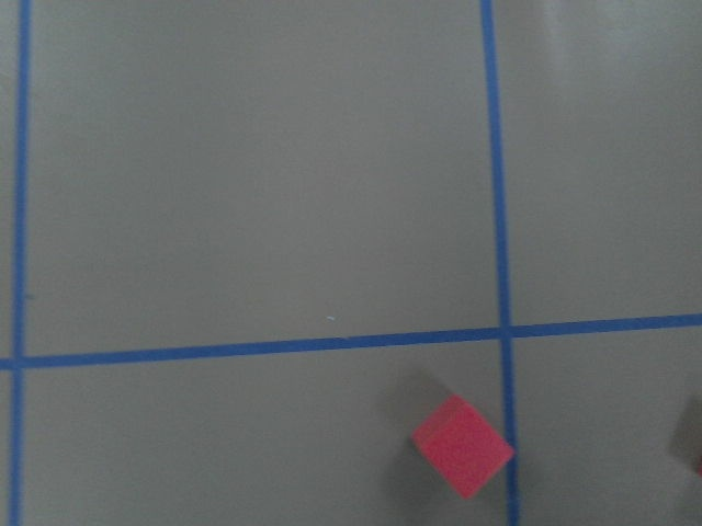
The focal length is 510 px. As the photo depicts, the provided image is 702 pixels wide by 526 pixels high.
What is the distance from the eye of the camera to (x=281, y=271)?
43.1 cm

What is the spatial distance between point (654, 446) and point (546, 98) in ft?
1.016

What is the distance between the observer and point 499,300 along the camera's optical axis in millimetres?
431

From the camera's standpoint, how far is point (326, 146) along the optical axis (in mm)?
437

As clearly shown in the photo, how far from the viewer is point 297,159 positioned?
436mm

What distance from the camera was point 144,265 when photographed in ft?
1.410

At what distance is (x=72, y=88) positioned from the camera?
0.438 m

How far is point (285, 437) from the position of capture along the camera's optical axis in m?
0.422

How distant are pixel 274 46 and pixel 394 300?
24.3cm

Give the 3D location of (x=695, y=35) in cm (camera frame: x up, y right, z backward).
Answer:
(20.3, 30.5, -44.6)

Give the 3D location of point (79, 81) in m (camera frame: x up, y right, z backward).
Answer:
(0.159, -0.235, -0.438)

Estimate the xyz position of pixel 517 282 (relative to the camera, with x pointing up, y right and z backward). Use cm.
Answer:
(-1.4, 14.1, -43.2)

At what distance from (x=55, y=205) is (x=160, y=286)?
11.4 centimetres

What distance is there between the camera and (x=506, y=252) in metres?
0.433

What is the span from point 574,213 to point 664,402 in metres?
0.177

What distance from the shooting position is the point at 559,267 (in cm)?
43.3

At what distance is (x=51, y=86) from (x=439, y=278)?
1.224 ft
